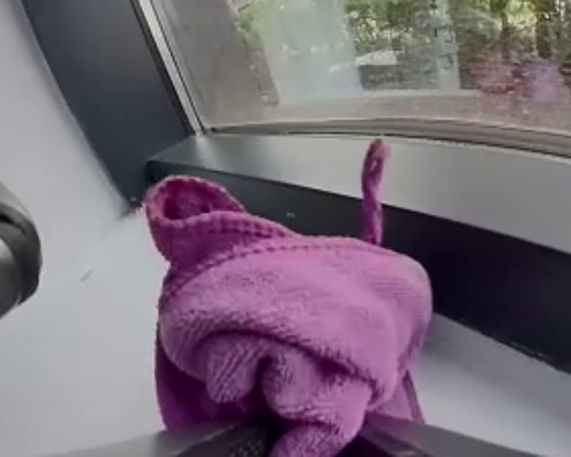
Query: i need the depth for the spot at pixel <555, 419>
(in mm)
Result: 71 mm
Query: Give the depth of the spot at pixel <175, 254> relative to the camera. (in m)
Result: 0.085 m
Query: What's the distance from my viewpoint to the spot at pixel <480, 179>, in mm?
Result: 110 mm
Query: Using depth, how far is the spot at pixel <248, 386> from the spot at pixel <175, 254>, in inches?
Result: 1.6 in
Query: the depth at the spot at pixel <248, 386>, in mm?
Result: 77 mm
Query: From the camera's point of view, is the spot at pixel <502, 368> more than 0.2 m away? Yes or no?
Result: no
